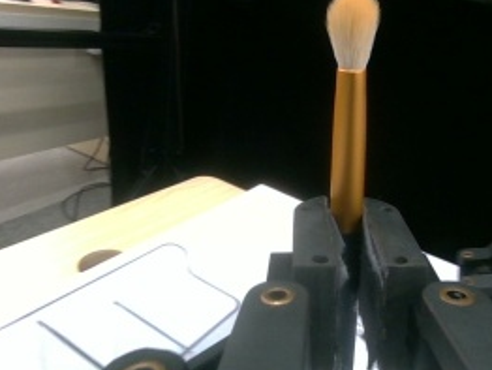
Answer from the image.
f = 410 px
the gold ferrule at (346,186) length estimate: 3.7 cm
